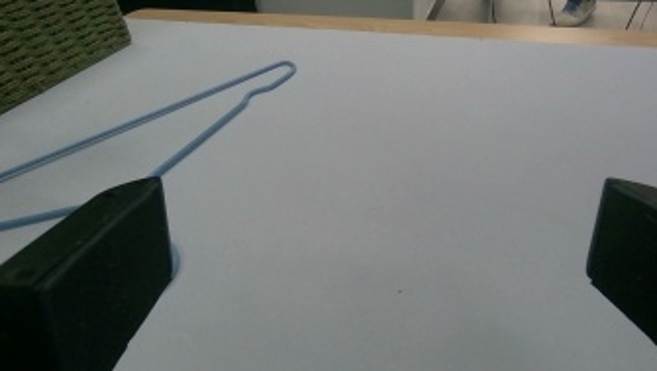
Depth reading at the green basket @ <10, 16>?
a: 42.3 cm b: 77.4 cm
a
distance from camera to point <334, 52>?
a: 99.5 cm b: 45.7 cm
b
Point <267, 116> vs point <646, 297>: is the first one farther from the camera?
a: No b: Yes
b
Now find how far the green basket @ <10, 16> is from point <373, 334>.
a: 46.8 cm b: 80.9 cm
a
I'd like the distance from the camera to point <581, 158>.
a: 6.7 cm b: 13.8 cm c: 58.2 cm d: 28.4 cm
d
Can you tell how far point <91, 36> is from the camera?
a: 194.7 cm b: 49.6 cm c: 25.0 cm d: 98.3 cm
b
